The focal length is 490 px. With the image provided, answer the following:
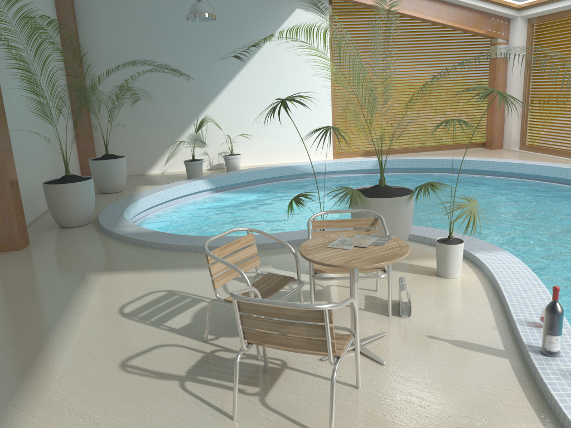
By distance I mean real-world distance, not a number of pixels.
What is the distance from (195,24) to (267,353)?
906 centimetres

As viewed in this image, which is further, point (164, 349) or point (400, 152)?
point (400, 152)

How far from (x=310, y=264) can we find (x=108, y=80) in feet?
28.2

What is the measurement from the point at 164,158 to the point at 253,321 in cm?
917

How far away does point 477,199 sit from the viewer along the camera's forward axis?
8.43 meters

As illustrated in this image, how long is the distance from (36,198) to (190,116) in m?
4.34

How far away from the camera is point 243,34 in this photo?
10.9 metres

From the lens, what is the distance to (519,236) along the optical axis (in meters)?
6.34

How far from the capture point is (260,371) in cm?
314

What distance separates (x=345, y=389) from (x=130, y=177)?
29.8ft

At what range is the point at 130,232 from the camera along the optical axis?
6.22 metres

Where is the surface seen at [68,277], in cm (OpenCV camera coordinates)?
(-218, 64, 498)

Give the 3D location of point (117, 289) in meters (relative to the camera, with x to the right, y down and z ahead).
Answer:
(-1.56, 0.70, 4.60)

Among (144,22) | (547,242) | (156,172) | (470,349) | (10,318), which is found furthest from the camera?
(156,172)

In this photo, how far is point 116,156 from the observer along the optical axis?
9.27 metres

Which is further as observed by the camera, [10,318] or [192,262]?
[192,262]

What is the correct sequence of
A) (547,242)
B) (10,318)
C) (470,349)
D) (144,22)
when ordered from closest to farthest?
(470,349)
(10,318)
(547,242)
(144,22)

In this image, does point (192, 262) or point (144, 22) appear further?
point (144, 22)

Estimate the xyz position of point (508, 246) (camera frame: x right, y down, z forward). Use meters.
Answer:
(2.70, 0.39, 5.99)

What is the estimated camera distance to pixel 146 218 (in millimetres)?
8302

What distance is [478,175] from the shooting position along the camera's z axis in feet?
34.3

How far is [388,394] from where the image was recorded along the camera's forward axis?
2.84m

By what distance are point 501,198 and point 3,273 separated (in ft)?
24.4
